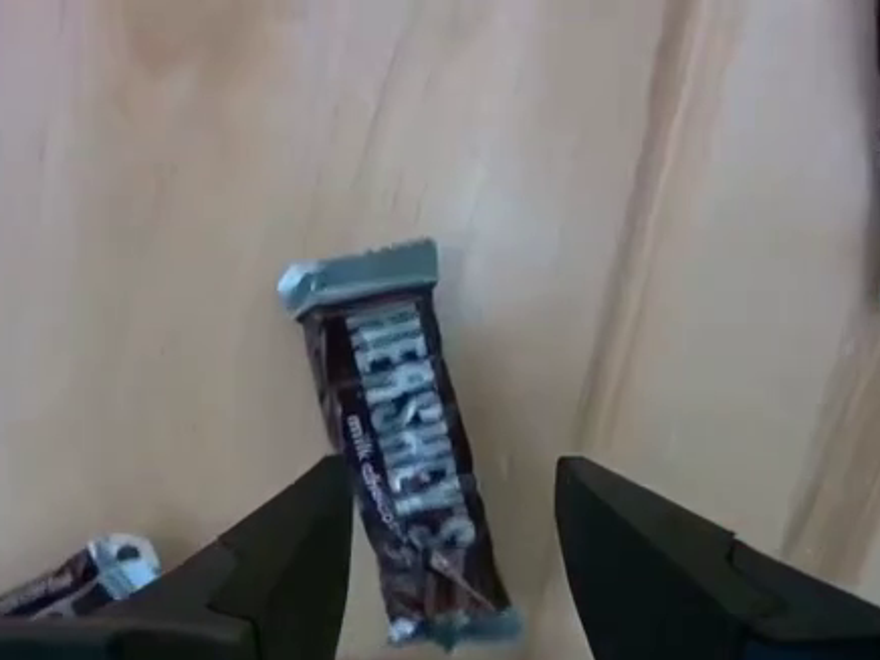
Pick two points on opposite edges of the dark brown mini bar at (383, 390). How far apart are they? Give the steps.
Physical size ≈ 8.1 cm
Endpoints: (354, 254), (439, 643)
Size in the image = √((439 - 354)² + (643 - 254)²) = 398 px
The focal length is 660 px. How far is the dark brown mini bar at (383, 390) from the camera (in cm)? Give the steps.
Depth = focal length · physical size / size in the image = 660 · 8.1 / 398 = 13.4 cm
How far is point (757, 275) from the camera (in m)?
0.144
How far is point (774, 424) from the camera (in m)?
0.149
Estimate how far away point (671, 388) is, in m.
0.146
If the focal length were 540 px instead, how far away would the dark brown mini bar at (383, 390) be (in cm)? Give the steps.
Depth = focal length · physical size / size in the image = 540 · 8.1 / 398 = 11.0 cm
